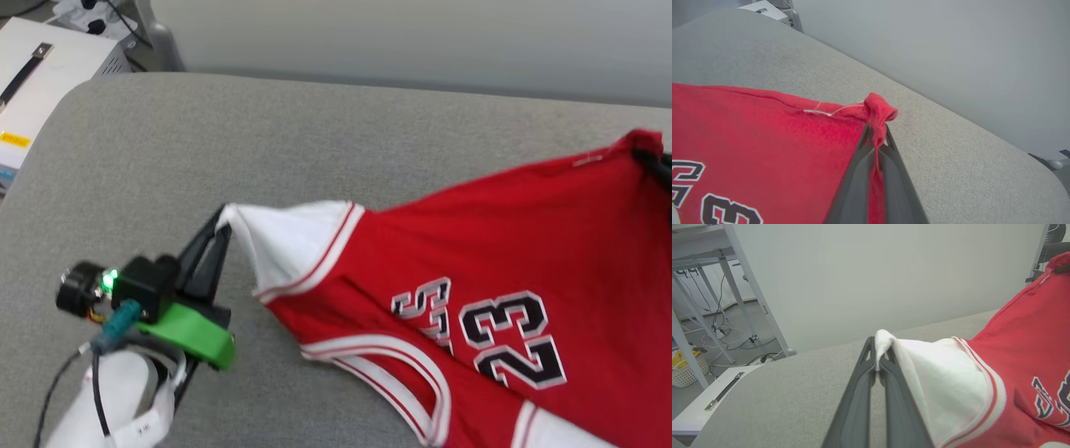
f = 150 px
Which is nearer in depth, the spot at x=821, y=31 or the spot at x=903, y=143?

The spot at x=903, y=143.

Please report the distance between the lens and the spot at x=928, y=135.

297 millimetres.

What is the depth value of the spot at x=733, y=23?

414 millimetres.

Is the separation between the spot at x=721, y=73 and the camera under 100 millimetres? Reply YES or NO.

NO.

How far into the scene is the spot at x=923, y=38, counting from the camera?

441 millimetres.

